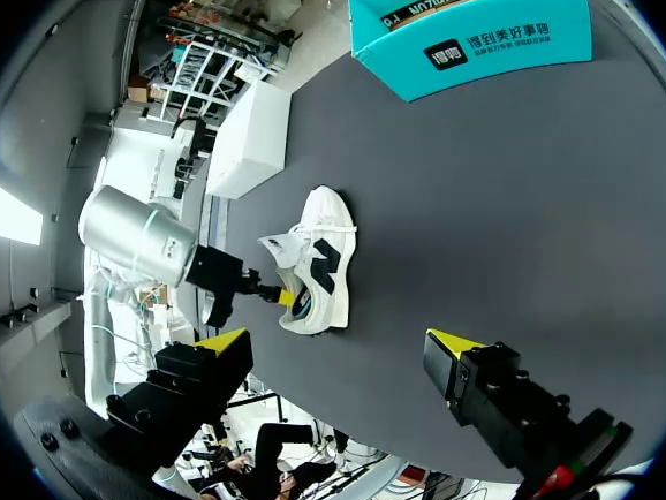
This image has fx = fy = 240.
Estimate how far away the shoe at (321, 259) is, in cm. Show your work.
Real span ≈ 14.3 cm
Opposite edges: (278, 271), (353, 252)
Apparent span = √((353 - 278)² + (271 - 252)²) = 77 px
Distance from the camera = focal length · real span / apparent span = 240 · 14.3 / 77 = 44.6 cm
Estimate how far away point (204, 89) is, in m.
3.261
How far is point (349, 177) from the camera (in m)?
0.489
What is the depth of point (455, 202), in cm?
32.8
